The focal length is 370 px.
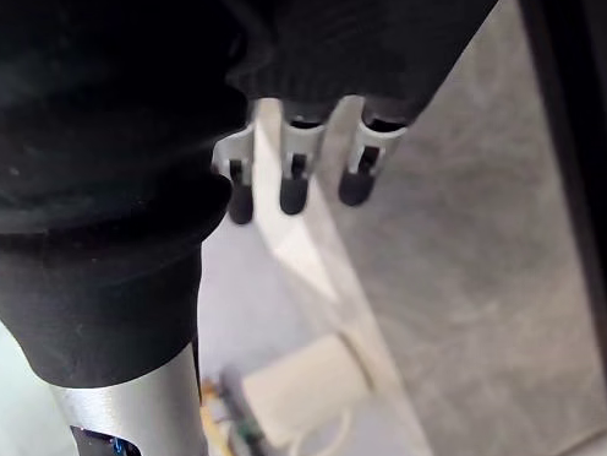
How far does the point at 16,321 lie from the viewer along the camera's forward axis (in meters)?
0.057

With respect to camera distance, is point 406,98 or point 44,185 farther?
point 406,98

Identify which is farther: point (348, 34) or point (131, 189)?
point (348, 34)

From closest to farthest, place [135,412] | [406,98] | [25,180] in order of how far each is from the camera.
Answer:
[25,180] < [135,412] < [406,98]

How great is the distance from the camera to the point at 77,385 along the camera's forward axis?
0.211 ft

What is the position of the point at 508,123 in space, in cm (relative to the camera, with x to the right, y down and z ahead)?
(13.3, -6.7, 26.3)

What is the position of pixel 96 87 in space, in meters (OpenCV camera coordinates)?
(-0.025, -0.017, 0.045)

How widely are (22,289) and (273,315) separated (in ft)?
2.233

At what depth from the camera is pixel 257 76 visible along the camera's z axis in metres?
0.086

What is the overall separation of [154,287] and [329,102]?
74 millimetres

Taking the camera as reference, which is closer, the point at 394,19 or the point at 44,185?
the point at 44,185

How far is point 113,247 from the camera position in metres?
0.052

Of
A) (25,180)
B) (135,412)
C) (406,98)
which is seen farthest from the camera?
(406,98)

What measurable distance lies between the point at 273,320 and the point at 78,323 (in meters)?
0.677

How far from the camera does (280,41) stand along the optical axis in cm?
7.5

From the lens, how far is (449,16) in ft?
0.248

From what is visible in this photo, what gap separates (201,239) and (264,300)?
656 millimetres

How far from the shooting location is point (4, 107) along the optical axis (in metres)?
0.041

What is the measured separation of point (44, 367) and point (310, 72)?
0.267 ft

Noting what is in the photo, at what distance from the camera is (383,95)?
0.100m

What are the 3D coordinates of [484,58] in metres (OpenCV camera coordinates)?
(0.111, -0.104, 0.252)

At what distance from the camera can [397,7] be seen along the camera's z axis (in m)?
0.072
